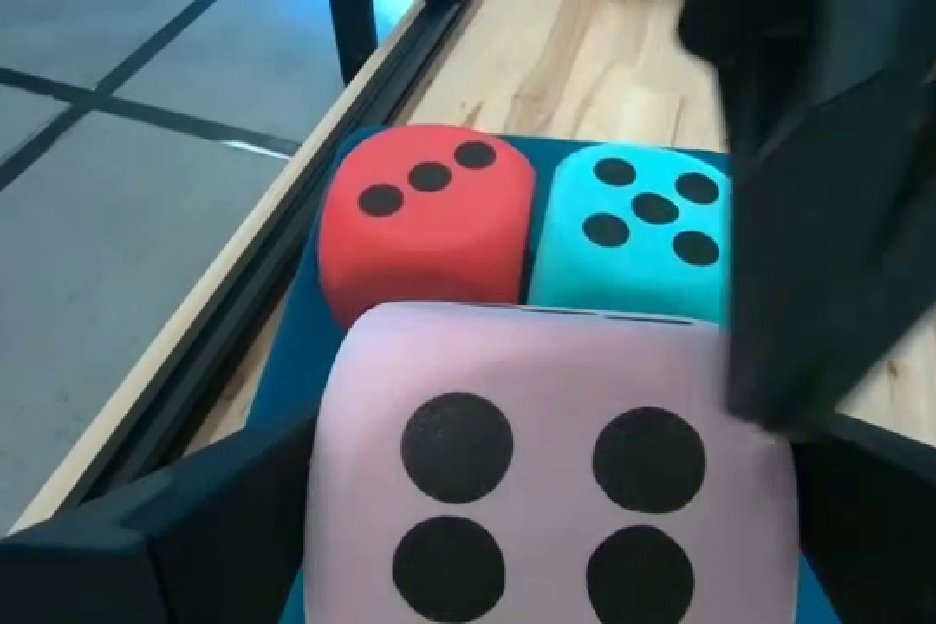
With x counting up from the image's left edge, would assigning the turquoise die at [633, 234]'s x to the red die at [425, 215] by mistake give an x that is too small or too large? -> Too large
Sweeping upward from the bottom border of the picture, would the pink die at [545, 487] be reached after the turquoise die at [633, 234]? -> No
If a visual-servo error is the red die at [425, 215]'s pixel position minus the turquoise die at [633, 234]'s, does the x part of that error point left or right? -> Left
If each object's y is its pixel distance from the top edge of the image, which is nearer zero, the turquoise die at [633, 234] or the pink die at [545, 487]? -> The turquoise die
